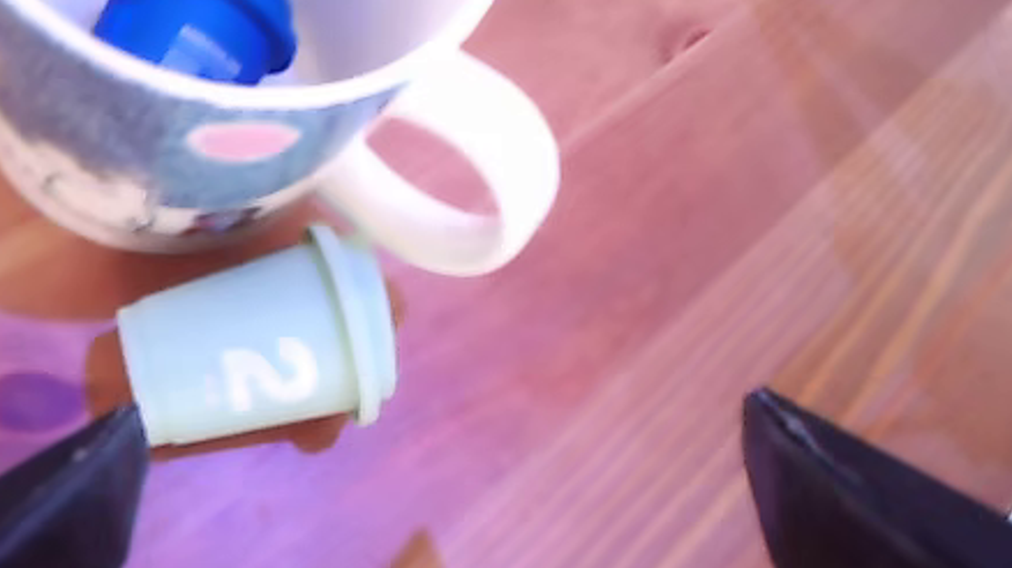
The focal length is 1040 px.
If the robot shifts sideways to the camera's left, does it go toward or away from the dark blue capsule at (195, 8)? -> Toward
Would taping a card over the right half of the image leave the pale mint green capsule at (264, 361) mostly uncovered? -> Yes
